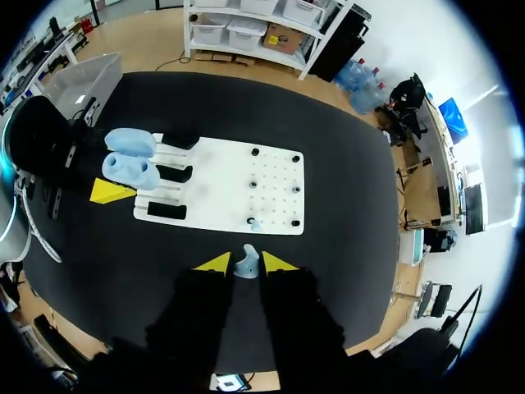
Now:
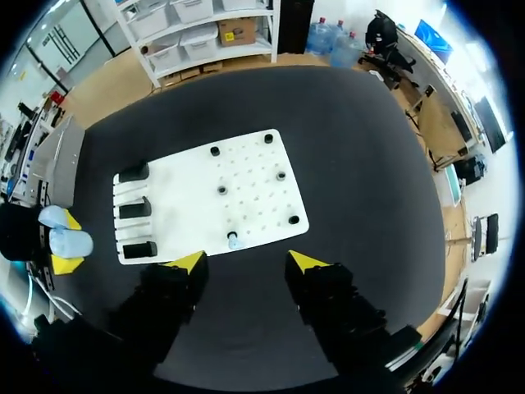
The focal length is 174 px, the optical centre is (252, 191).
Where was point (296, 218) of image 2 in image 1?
[298, 222]
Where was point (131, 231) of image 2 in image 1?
[158, 190]
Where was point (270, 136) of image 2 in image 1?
[298, 158]
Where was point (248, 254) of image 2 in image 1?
[255, 238]
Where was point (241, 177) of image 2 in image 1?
[268, 179]
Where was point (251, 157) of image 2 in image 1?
[279, 167]
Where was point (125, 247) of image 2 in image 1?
[150, 203]
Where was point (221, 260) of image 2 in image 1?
[234, 237]
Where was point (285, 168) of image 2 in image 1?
[300, 185]
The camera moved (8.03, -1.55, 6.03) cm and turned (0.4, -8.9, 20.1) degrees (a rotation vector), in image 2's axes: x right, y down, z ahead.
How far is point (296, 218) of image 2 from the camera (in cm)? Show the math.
In image 1: (298, 222)
Lens distortion: small
Corrected for the turn = (298, 222) rotated by (-0.4, 8.9, -20.1) degrees = (337, 201)
Shift in x = 337 - 296 = 41 px
Pixels from centre = 337 - 252 = 85 px
Depth = (focal length * move right - pixels from centre * move ahead) / shift = (174 * 8.03 - 85 * 6.03) / 41 = (1397.22 - 512.55) / 41 = 884.67 / 41 = 21.6 cm
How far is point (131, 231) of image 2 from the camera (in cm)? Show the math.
In image 1: (158, 190)
Lens distortion: too large to triangulate
Depth by eye ~ 21.7 cm
